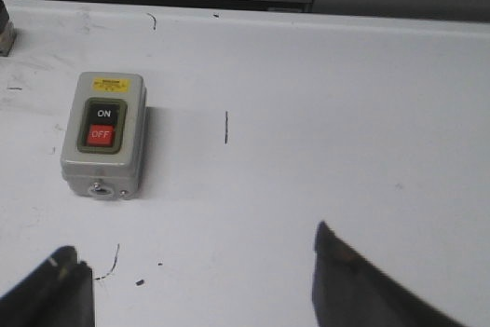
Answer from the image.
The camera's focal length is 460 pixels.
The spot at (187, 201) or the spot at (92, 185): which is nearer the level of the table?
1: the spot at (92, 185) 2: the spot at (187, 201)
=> 2: the spot at (187, 201)
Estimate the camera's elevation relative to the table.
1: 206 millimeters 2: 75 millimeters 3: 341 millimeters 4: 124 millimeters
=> 3: 341 millimeters
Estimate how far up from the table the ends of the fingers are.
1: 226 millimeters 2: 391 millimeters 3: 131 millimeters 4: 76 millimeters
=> 1: 226 millimeters
